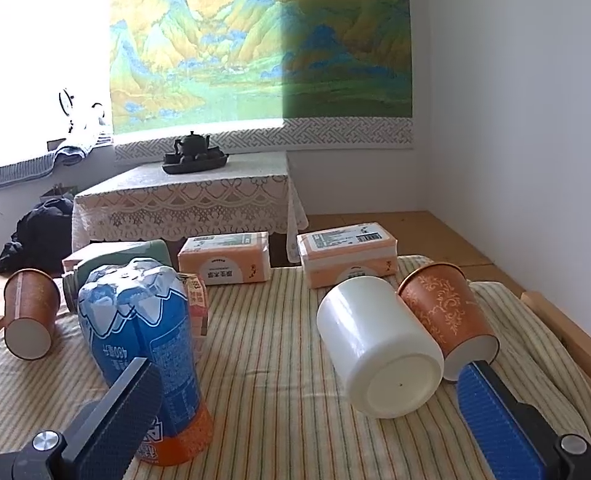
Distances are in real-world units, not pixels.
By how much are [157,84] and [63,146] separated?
0.604m

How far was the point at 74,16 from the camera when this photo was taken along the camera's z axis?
65.51 inches

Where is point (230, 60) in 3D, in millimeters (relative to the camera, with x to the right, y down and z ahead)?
(-314, -856, 1652)

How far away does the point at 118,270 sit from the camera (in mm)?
210

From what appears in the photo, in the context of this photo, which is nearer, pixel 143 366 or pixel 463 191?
pixel 143 366

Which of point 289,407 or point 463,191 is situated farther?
point 463,191

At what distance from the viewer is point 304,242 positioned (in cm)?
48.1

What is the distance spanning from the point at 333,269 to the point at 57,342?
1.086 ft

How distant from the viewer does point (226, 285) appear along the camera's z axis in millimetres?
474

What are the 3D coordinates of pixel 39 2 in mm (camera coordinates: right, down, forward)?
(-1604, -1488, 1604)

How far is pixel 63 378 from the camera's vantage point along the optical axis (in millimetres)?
291

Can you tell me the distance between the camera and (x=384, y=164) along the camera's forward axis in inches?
72.85

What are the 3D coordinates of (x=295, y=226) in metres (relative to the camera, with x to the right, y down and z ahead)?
(0.001, -0.040, 1.145)

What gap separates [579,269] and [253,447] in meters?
0.978

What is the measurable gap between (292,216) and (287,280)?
2.207ft

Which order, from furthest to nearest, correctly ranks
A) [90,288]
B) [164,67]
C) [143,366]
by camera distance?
[164,67] > [90,288] > [143,366]

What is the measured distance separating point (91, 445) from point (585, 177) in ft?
3.513

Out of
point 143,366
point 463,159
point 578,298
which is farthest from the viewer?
point 463,159

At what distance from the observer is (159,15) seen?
5.073ft

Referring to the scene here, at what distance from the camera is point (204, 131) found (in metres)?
1.764

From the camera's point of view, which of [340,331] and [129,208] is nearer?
[340,331]

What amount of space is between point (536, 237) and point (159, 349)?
116.0cm

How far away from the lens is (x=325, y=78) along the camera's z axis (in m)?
1.698
